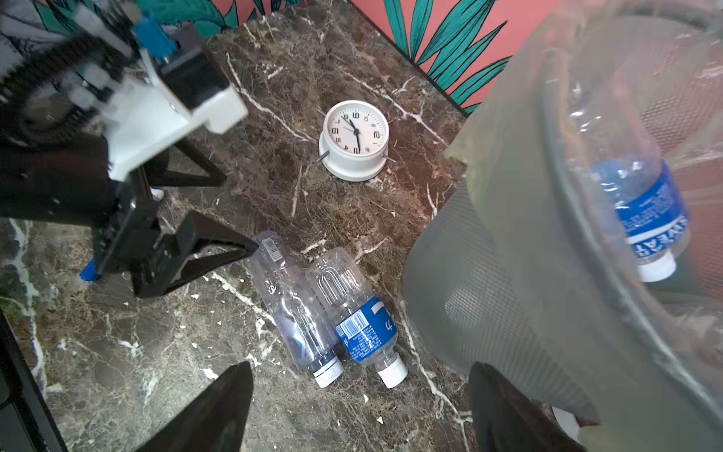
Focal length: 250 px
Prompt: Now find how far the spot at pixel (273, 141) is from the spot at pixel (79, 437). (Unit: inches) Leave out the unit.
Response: 15.8

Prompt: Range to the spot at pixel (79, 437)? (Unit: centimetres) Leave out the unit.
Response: 26.1

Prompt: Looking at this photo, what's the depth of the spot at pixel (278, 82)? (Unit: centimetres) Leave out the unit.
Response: 45.8

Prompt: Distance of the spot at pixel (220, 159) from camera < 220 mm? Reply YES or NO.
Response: NO

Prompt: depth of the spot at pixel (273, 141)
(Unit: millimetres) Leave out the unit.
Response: 416

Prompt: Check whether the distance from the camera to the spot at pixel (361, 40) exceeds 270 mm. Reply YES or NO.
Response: YES

